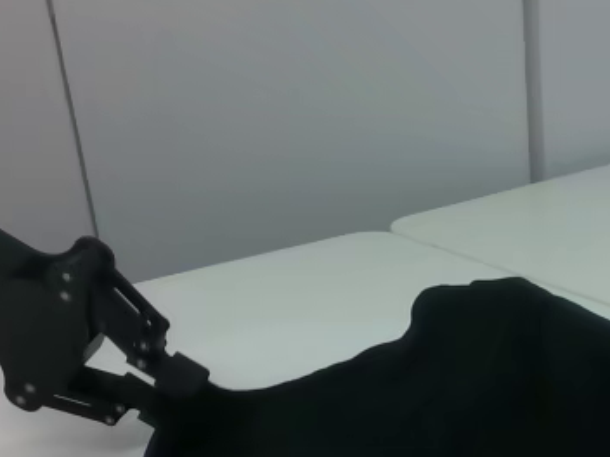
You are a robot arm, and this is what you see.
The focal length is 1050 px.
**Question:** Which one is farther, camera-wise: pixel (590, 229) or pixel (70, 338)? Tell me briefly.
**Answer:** For pixel (590, 229) versus pixel (70, 338), the deeper object is pixel (590, 229).

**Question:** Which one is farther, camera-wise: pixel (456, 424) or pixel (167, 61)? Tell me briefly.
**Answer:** For pixel (456, 424) versus pixel (167, 61), the deeper object is pixel (167, 61).

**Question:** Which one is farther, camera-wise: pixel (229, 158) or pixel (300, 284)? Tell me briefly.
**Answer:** For pixel (229, 158) versus pixel (300, 284), the deeper object is pixel (229, 158).

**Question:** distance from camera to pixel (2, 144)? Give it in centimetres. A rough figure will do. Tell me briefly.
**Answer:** Pixel (2, 144) is at a depth of 82 cm.

